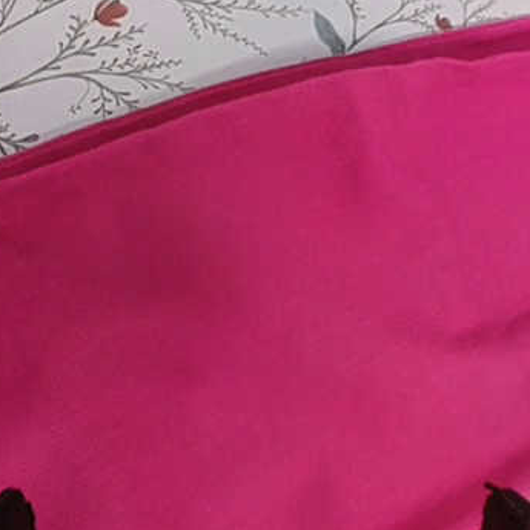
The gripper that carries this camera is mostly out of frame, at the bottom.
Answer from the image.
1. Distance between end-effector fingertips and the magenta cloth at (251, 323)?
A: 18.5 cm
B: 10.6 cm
B
